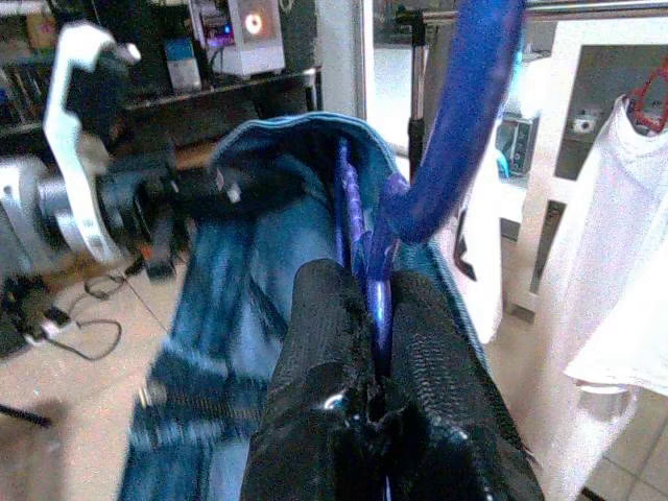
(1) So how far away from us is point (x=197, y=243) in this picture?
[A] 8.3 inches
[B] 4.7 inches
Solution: A
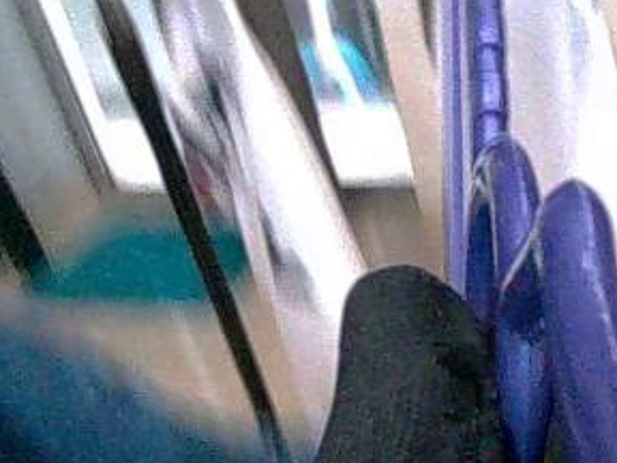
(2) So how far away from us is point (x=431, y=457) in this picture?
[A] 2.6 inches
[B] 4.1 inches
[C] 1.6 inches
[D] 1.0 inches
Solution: A
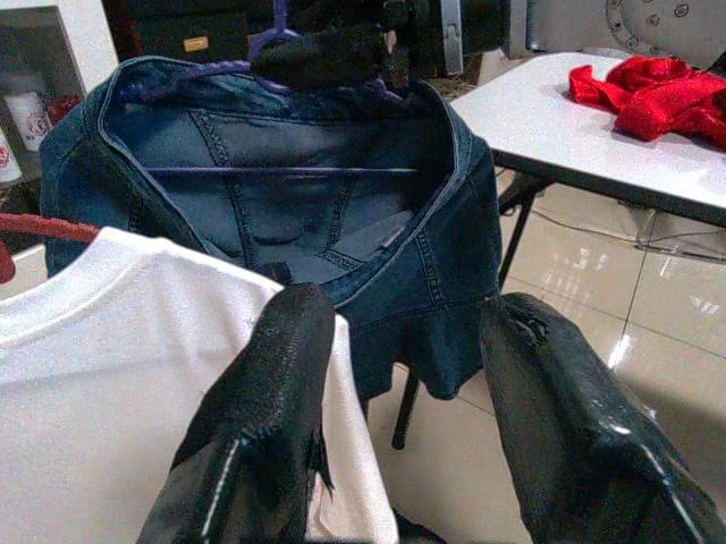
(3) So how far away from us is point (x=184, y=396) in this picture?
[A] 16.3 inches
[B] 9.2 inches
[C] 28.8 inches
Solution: B
